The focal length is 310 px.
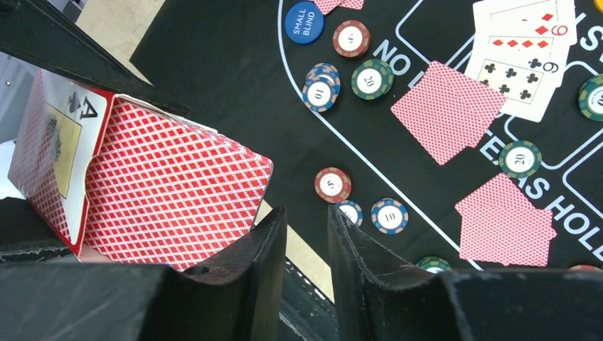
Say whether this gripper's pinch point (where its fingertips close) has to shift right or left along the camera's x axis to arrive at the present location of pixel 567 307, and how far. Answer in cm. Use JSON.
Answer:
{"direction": "right", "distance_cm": 2.8}

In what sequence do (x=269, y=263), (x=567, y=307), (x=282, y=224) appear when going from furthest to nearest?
(x=282, y=224), (x=269, y=263), (x=567, y=307)

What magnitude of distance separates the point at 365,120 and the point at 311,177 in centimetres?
9.6

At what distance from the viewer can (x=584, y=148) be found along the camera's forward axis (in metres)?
0.311

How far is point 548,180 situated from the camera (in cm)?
32.2

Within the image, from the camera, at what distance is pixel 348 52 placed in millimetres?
347

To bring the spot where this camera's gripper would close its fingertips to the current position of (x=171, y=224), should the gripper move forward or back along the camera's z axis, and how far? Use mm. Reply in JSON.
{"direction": "back", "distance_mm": 34}

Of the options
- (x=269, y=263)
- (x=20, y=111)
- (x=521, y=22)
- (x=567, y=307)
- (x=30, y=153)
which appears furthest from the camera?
(x=20, y=111)

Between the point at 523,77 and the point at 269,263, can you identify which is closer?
the point at 269,263

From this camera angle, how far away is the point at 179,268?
115 mm

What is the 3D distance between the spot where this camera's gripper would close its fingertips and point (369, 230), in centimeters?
24.7

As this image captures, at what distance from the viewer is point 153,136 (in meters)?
0.111

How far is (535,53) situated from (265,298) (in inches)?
14.60

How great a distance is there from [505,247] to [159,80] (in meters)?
0.486

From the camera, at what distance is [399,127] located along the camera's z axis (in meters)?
0.355

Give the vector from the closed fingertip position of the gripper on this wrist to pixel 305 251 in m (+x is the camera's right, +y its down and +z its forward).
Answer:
(0.000, 0.074, 0.255)

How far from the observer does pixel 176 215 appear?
0.113 meters

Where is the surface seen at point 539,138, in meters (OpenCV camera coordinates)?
(0.243, -0.038, 0.320)

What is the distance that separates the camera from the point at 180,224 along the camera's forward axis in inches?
4.46

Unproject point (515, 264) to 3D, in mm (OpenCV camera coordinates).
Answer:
(233, 101, 341)

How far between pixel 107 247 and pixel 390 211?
0.293m

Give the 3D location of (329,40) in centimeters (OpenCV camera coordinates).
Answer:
(2.7, -15.8, 36.4)

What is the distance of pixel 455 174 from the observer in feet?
1.133

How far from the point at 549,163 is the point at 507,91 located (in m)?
0.088

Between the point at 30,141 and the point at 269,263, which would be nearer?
the point at 269,263

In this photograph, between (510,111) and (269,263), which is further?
(510,111)

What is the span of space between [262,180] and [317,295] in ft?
1.105
